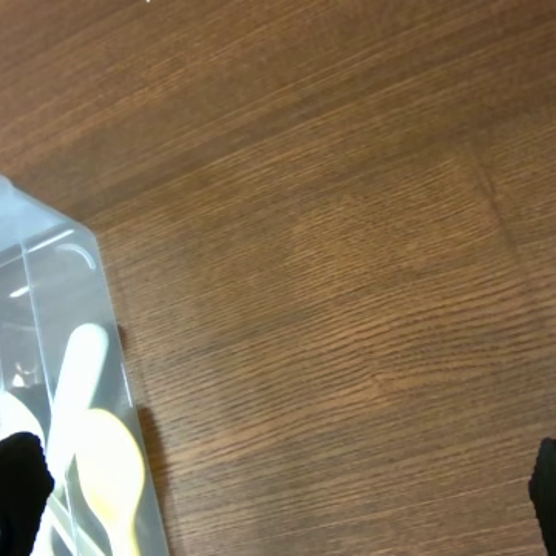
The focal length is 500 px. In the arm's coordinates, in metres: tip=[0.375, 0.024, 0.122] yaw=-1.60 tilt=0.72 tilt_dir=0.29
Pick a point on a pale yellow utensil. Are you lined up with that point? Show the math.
Pale yellow utensil: pixel (105, 448)
Spot straight below the gripper: (370, 427)
Error right in the picture ≈ -0.124 m
Error up in the picture ≈ -0.012 m
Picture right, in the arm's axes = (cos(yaw), sin(yaw)) = (cos(-1.60), sin(-1.60)) = (-0.029, -1.000)
Picture up, in the arm's axes = (-sin(yaw), cos(yaw)) = (1.000, -0.029)
Move = error right × picture right + error up × picture up = -0.124 × (-0.029, -1.000) + (-0.012) × (1.000, -0.029) = (-0.008, 0.124) m
Goal = tip + move = (0.375, 0.024) + (-0.008, 0.124) = (0.367, 0.148) m
Distance to move = √((-0.008)² + 0.124²) = 0.124 m
Lined up (within 0.02 m)? 0.124 ≥ 0.02, so no
